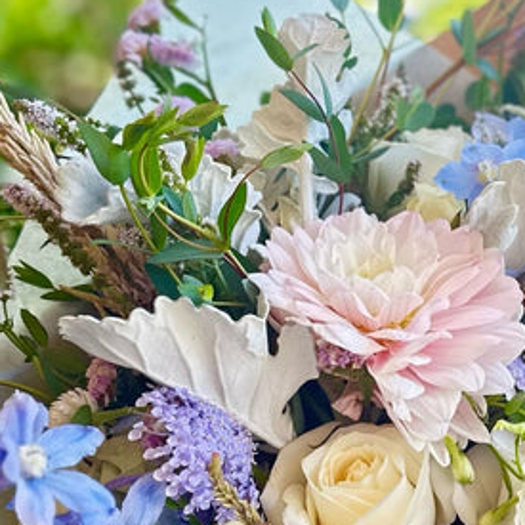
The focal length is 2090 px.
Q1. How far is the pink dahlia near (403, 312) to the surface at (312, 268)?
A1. 3.5 cm

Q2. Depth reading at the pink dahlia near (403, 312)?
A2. Maybe 72.4 cm.

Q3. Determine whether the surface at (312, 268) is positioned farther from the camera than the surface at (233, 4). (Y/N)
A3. N

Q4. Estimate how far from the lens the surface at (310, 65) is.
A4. I'd say 79.5 cm.

